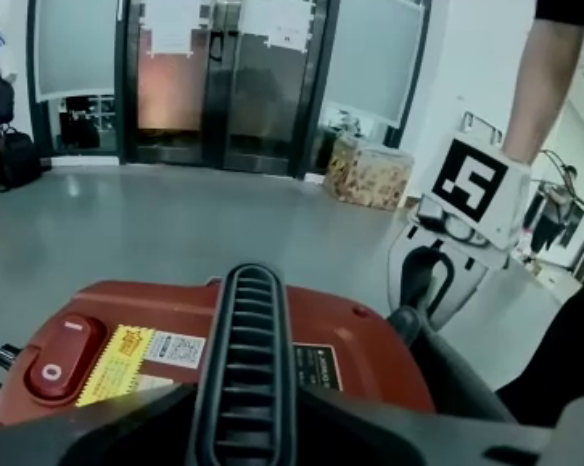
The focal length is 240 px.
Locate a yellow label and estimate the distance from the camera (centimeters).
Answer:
[121, 367], 9.4 centimeters

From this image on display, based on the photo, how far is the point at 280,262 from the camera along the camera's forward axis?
3.505 feet

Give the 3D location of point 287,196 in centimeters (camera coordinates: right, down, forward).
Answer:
(-3.3, -28.1, 189.7)

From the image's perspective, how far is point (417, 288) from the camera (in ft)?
0.854

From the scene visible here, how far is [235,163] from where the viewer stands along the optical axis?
224.4 centimetres

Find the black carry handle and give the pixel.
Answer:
[238, 367]

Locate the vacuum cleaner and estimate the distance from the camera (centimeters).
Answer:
(378, 373), 11.3 centimeters

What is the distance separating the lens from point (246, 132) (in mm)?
2136

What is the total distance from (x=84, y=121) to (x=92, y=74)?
1.458 ft

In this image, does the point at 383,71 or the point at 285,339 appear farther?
the point at 383,71

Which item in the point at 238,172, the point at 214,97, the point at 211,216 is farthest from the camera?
the point at 238,172

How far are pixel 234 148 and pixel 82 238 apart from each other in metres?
1.608

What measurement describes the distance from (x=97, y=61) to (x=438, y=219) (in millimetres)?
2649

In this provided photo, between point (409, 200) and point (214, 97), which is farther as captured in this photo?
point (409, 200)

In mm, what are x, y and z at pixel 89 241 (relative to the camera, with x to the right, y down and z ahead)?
(-887, 17, 840)

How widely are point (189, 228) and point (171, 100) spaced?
144.8 centimetres

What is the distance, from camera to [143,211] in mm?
1196

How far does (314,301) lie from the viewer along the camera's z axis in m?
0.174

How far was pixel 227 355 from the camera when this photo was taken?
0.261ft

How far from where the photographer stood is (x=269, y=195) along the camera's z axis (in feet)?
6.029

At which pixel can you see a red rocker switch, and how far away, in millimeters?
[60,352], 82 millimeters
